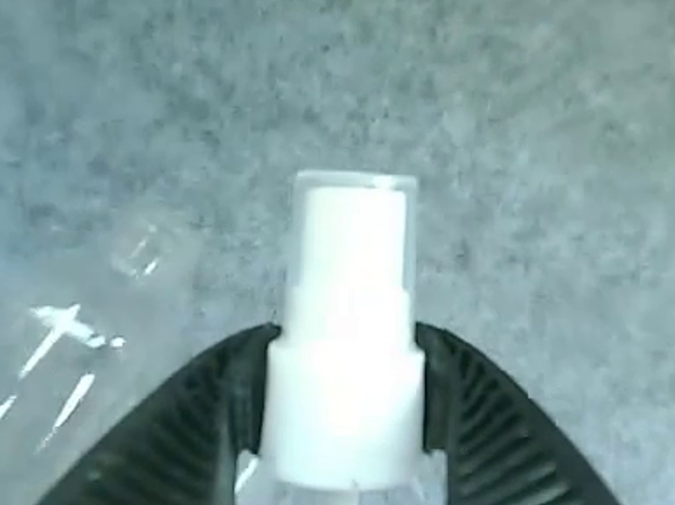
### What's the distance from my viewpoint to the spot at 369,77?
0.185 m

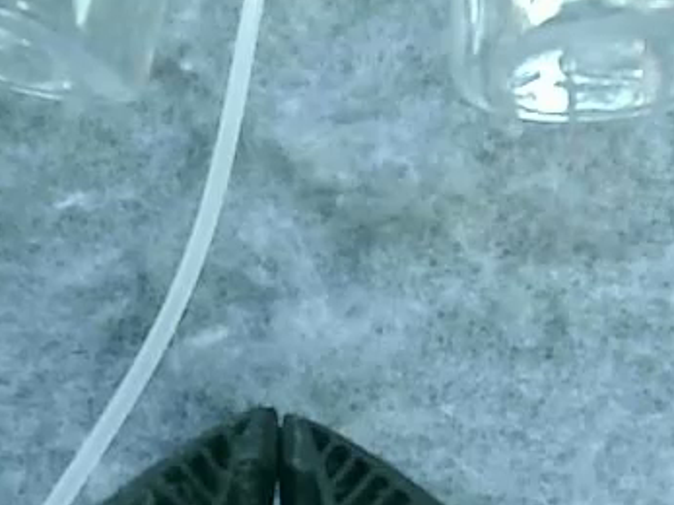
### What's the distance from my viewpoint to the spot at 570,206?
0.139 m

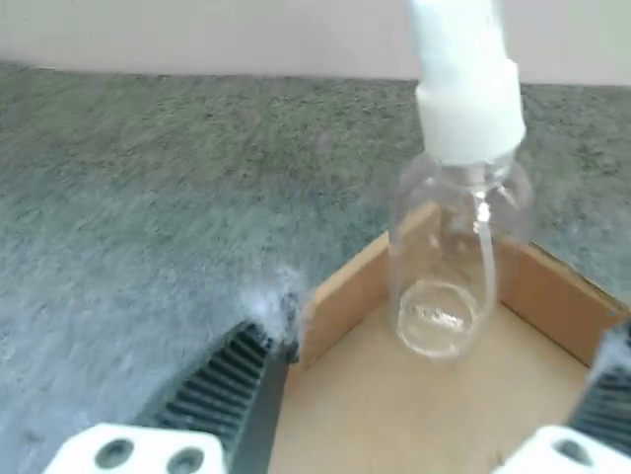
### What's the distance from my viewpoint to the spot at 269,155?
0.272 m

